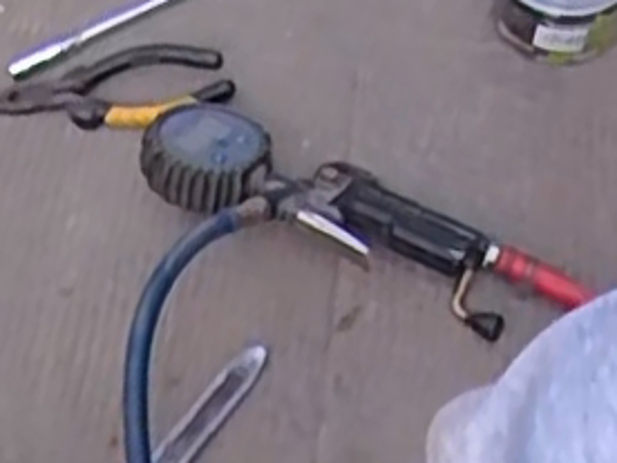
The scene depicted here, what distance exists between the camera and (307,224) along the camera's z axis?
678 millimetres

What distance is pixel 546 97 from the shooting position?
762 mm

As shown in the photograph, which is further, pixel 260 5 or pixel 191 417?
pixel 260 5

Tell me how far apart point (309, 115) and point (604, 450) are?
45.9 cm

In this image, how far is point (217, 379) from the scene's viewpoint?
67.0 cm

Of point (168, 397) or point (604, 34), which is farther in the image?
point (604, 34)

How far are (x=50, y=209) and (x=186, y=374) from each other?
0.432 ft

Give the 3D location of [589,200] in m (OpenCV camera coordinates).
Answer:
(0.165, -0.018, 0.735)

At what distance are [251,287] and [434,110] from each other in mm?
163

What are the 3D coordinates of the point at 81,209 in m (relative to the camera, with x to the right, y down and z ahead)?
(-0.131, -0.013, 0.727)

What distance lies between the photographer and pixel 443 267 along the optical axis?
684 mm

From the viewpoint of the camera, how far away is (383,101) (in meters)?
0.758

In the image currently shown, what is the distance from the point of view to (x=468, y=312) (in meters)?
0.687

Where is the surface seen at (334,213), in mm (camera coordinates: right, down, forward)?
(14, -10, 685)

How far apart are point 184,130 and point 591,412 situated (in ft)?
1.359

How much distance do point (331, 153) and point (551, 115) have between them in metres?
0.136

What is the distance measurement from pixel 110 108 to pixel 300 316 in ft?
0.584

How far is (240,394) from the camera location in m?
0.665

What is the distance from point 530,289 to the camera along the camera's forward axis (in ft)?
2.245

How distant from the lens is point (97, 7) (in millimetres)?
815

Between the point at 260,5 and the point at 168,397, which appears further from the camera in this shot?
the point at 260,5
